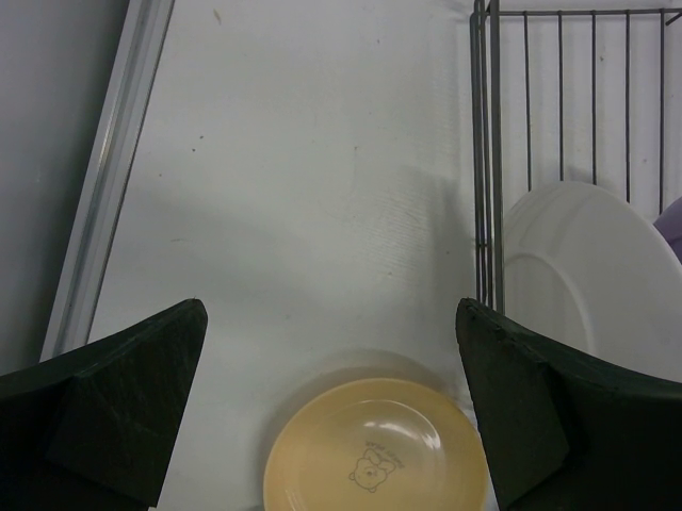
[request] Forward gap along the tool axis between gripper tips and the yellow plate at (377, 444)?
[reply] 0.029 metres
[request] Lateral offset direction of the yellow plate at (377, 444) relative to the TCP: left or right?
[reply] right
